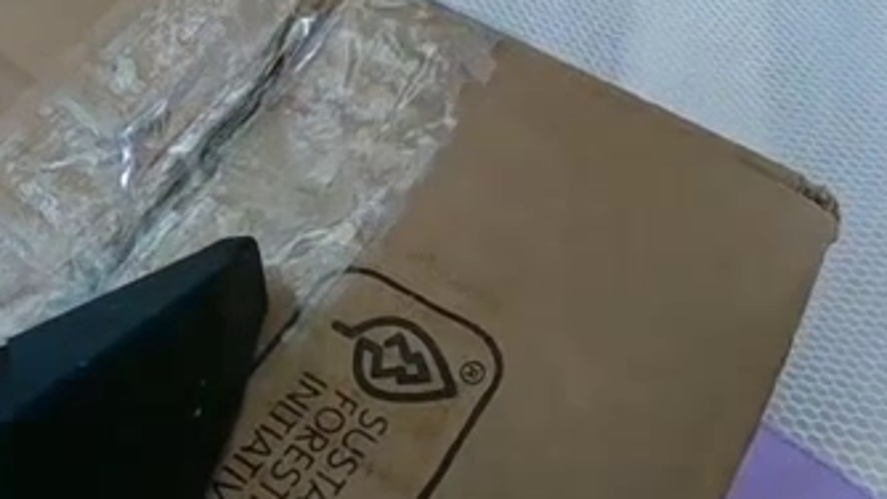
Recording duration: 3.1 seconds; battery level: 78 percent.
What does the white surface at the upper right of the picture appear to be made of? Mesh fabric
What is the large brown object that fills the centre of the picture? It is a cardboard box.
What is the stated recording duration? 3.1 seconds
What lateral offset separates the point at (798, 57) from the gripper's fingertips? Right by 10.5 centimeters.
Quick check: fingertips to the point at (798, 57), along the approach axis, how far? About 21.5 centimeters.
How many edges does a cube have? Twelve edges
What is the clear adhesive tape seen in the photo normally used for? It is normally used to seal packages closed.
